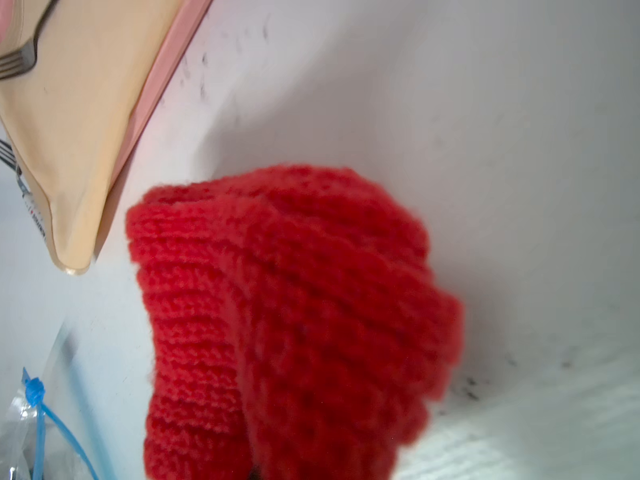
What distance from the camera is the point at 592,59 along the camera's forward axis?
0.250 feet

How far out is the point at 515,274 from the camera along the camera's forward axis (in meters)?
0.086

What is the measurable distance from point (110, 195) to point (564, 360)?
253mm

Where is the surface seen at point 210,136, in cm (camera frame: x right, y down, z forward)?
(-5.8, -5.1, 13.7)

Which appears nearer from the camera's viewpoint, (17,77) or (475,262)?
(475,262)

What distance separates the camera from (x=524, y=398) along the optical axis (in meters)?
0.088

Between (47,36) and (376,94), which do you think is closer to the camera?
(376,94)

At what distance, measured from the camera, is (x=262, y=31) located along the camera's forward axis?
0.392 ft

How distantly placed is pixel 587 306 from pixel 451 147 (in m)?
0.056

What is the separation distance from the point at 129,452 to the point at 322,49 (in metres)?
0.276

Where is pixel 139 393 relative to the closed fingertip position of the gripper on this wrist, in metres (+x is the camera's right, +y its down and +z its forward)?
(-0.121, 0.051, 0.085)

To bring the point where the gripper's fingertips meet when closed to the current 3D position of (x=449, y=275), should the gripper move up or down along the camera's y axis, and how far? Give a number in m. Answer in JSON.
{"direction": "up", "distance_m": 0.039}

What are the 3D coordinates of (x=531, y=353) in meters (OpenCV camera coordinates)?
(0.063, 0.032, 0.086)

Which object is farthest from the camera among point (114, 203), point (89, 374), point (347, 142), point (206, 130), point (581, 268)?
point (89, 374)

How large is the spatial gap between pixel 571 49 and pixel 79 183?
0.828 feet

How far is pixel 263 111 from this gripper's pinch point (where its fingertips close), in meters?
0.110

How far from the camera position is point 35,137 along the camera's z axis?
20.4 cm

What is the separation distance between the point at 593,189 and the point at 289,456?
101 mm

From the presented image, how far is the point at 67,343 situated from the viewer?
23.0 centimetres

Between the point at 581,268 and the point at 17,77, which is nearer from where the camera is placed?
the point at 581,268

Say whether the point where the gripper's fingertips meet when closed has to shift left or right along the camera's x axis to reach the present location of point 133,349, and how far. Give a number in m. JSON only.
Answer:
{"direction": "left", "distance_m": 0.125}

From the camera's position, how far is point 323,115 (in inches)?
4.29

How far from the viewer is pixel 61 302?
233 millimetres

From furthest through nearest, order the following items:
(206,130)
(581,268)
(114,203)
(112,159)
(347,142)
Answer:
(114,203), (112,159), (206,130), (347,142), (581,268)

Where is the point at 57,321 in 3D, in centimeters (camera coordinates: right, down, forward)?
(-25.2, 7.2, 23.8)

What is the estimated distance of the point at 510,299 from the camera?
8.8 cm

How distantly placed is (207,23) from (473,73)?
129 mm
